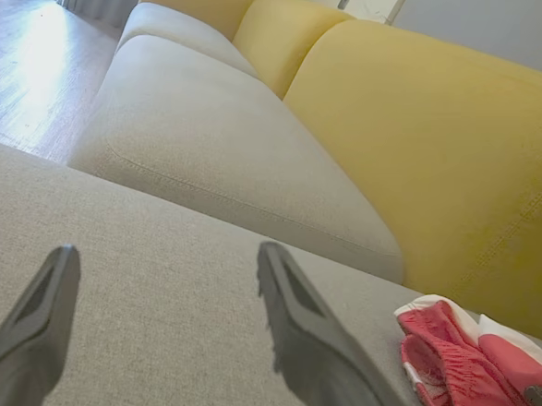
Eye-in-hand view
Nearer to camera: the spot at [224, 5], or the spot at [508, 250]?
the spot at [508, 250]
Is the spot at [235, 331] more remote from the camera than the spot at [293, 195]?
no
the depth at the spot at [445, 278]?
approx. 31.4 in
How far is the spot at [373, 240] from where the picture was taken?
approx. 31.0 in
